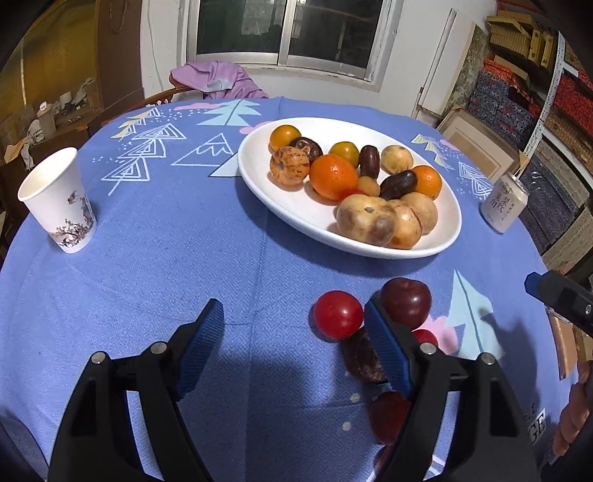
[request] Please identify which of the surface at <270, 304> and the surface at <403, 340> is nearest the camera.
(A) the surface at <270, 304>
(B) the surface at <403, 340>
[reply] B
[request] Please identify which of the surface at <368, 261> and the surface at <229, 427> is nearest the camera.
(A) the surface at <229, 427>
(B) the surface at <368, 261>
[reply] A
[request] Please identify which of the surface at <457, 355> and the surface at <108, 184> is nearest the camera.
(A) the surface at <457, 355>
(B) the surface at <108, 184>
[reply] A
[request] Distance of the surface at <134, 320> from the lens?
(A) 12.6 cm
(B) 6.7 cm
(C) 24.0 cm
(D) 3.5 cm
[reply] A
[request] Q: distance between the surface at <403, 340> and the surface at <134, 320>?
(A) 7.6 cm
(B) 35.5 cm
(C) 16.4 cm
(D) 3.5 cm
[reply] C
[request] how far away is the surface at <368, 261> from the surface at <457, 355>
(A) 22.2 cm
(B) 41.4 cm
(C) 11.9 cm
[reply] C
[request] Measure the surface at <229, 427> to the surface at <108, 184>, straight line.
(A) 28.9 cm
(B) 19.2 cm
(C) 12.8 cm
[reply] A
